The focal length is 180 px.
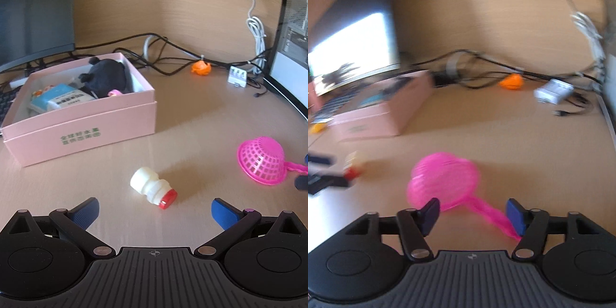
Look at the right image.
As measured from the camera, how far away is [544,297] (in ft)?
0.11

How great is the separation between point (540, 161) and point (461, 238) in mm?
135

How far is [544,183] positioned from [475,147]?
4.30 inches

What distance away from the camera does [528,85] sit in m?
0.39

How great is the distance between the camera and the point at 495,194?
0.610 ft

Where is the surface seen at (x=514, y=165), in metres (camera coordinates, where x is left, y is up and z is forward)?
(-0.064, -0.013, 0.212)

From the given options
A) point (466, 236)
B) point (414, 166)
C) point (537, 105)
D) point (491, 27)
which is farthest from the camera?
point (491, 27)

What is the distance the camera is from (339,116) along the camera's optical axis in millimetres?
316

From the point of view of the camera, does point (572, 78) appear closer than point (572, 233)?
No

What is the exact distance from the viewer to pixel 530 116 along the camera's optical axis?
0.29 meters

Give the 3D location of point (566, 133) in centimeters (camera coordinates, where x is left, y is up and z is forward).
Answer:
(-16.0, 3.2, 23.8)

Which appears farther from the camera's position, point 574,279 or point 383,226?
point 383,226

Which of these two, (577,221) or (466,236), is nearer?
(577,221)

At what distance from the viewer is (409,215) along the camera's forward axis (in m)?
0.09

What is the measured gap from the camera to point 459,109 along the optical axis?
0.35 m

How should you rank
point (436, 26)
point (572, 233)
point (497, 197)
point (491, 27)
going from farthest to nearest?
1. point (436, 26)
2. point (491, 27)
3. point (497, 197)
4. point (572, 233)

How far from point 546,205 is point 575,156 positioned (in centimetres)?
9.1

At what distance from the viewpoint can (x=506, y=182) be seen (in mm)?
194

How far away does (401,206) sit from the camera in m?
0.20

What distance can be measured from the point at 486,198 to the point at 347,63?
700 millimetres

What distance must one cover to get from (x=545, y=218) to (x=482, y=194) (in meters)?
0.11

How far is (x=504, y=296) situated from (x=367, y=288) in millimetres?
40

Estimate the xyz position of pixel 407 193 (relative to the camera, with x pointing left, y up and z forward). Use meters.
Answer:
(0.068, -0.048, 0.209)
